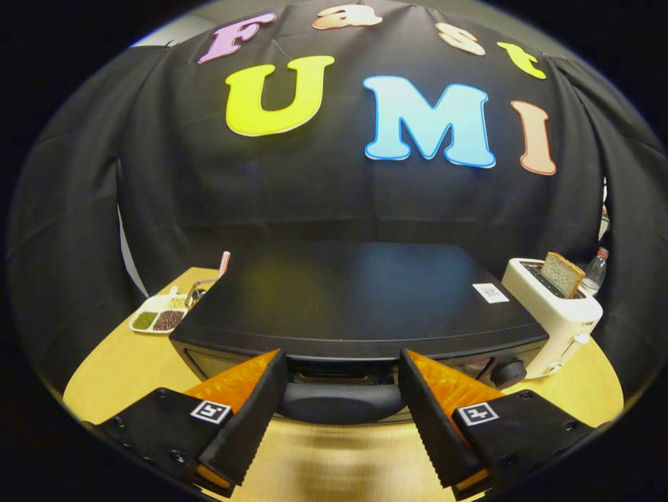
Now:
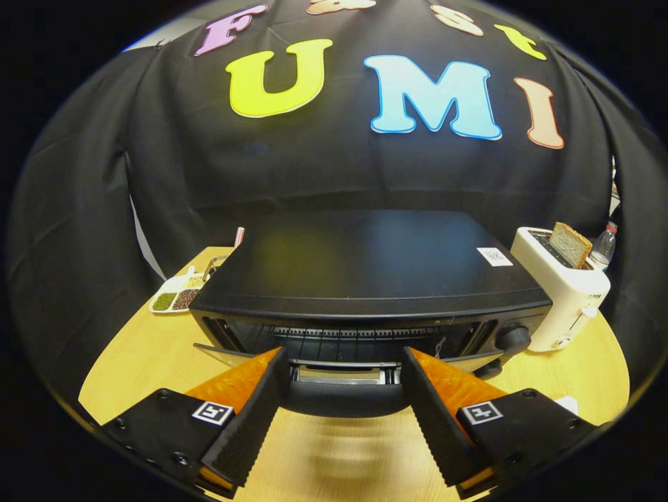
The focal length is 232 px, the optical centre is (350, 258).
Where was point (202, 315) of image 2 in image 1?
[183, 347]
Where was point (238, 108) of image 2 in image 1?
[234, 125]
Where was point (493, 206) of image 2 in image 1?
[483, 236]
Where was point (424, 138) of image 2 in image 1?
[417, 166]
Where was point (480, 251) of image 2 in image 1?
[476, 287]
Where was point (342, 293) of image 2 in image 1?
[333, 334]
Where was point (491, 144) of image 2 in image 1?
[484, 172]
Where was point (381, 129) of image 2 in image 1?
[375, 156]
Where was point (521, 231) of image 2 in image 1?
[512, 262]
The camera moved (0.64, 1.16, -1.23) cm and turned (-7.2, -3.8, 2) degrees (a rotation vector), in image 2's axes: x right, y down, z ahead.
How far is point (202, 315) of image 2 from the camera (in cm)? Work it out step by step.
Same point in image 1: (183, 347)
Lens distortion: too large to triangulate
Depth ~ 16.7 cm
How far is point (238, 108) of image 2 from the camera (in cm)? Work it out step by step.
Same point in image 1: (234, 125)
Lens distortion: too large to triangulate
Depth ~ 46.1 cm
